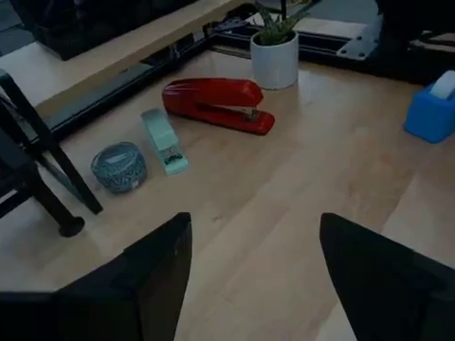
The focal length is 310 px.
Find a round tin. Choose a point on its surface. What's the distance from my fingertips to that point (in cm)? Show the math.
Where the fingertips would meet: at (256, 226), depth: about 11.0 cm
Round tin: at (119, 166), depth: about 36.5 cm
Ahead = object depth - fingertip depth = 36.5 - 11.0 = 25.5 cm
Right of the fingertips: about -13.8 cm
Down from the fingertips: about -2.7 cm
Distance = sqrt(ahead^2 + right^2 + down^2) = sqrt(25.5^2 + (-13.8)^2 + (-2.7)^2) = 29.1 cm
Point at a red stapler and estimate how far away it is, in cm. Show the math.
Pixel: (218, 102)
Edge pixels: (214, 124), (224, 78)
Apparent size = sqrt((224 - 214)^2 + (124 - 78)^2) = 47 px
Actual size: about 6.7 cm
Distance from the camera = focal length * actual size / apparent size = 310 * 6.7 / 47 = 44.2 cm
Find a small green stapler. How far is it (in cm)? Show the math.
Pixel: (163, 142)
Edge pixels: (153, 146), (176, 135)
Apparent size = sqrt((176 - 153)^2 + (146 - 135)^2) = 25 px
Actual size: about 3.0 cm
Distance from the camera = focal length * actual size / apparent size = 310 * 3.0 / 25 = 37.2 cm
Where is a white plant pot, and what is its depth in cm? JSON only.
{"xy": [275, 58], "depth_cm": 46.2}
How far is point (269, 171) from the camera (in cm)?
37.3
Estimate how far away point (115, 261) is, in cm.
6.9
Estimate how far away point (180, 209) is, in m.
0.353
